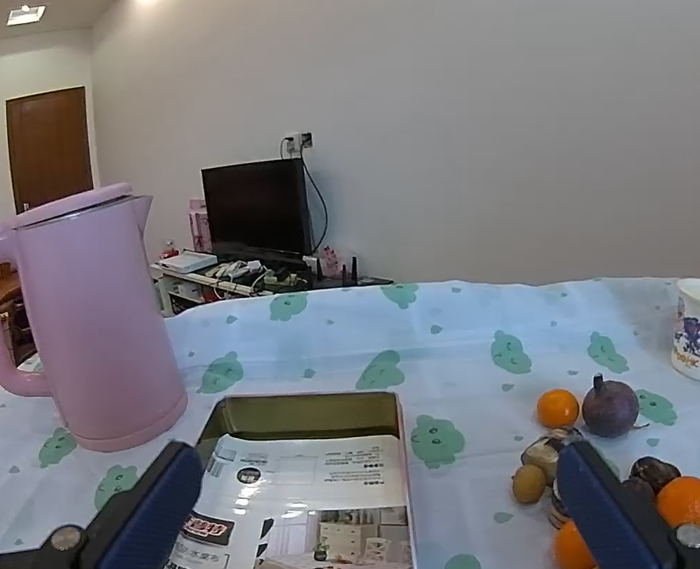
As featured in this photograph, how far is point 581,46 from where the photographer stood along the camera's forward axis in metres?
1.07

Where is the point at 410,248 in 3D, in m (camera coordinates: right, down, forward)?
(0.238, -0.145, 1.692)

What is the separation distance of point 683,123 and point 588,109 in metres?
0.32

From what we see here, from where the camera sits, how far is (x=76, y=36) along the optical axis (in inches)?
124.38

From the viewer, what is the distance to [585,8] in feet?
3.31

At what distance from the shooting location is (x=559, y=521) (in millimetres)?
220

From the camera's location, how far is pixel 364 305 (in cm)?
49.3

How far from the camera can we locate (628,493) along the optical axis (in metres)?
0.07

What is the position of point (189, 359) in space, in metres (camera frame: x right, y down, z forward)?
(-0.186, 0.083, 0.466)

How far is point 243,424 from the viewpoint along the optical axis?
34.5cm

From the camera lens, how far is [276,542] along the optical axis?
238 millimetres

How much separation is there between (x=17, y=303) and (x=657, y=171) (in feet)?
12.17

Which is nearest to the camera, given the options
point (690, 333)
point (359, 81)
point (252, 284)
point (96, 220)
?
point (96, 220)

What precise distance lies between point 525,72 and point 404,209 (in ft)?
2.34

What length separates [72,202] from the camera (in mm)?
288

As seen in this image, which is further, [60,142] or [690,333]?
[60,142]

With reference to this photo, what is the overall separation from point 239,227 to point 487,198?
126.2cm

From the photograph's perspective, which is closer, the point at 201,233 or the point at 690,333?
the point at 690,333

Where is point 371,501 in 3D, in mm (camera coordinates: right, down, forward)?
(14, 150, 271)

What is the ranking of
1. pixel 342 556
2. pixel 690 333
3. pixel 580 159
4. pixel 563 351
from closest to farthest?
pixel 342 556 → pixel 690 333 → pixel 563 351 → pixel 580 159

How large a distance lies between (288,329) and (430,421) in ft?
0.65

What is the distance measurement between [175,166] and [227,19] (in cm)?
105.4

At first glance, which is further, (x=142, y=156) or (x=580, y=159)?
(x=142, y=156)
